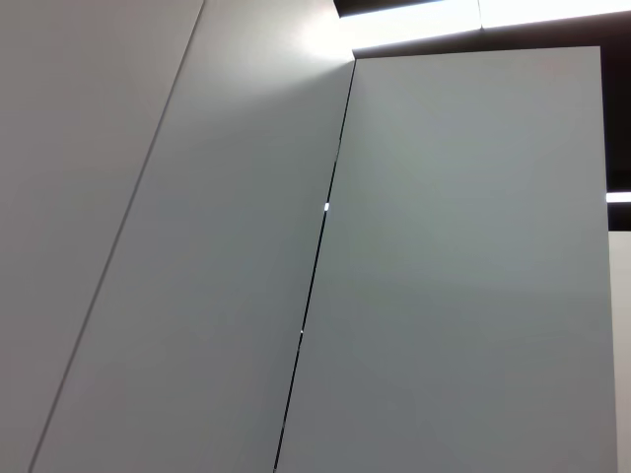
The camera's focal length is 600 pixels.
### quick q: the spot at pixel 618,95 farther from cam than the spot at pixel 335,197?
yes

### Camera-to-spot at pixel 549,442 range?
70.5 centimeters

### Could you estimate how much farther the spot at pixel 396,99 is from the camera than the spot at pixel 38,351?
58.0 centimeters

